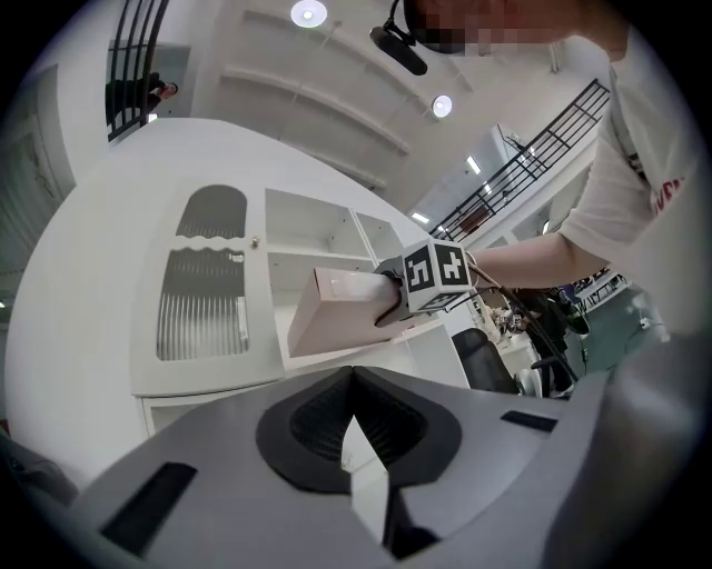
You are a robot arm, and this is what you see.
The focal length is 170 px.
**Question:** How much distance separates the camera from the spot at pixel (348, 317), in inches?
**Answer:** 10.6

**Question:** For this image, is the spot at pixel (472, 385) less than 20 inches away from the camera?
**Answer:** no

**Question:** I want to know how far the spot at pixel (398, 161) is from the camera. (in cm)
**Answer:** 437.5

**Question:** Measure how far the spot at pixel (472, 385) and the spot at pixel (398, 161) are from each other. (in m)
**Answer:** 5.661

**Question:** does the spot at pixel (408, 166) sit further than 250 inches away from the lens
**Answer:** no

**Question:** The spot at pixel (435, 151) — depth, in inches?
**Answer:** 155.7

